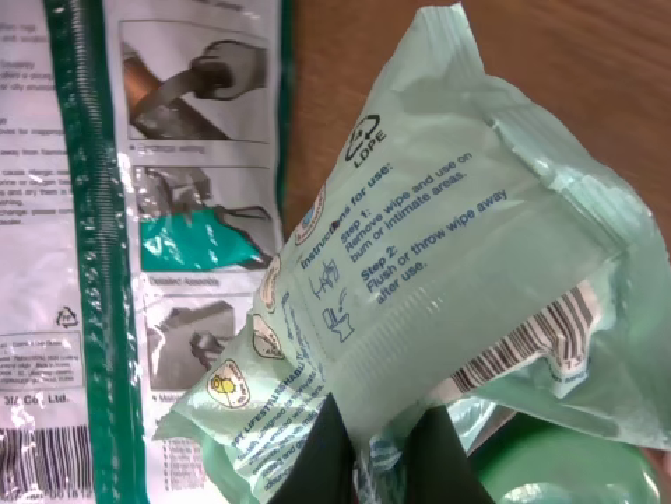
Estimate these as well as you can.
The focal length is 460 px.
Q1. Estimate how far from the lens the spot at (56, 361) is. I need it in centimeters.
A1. 18.5 centimeters

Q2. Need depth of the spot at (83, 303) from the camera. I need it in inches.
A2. 7.0 inches

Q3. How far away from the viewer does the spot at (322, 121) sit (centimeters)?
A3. 18.7 centimeters

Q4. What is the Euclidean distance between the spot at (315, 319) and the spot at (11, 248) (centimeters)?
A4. 14.1 centimeters

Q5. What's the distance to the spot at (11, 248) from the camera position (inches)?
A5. 6.8 inches

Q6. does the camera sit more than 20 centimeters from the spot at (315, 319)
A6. no

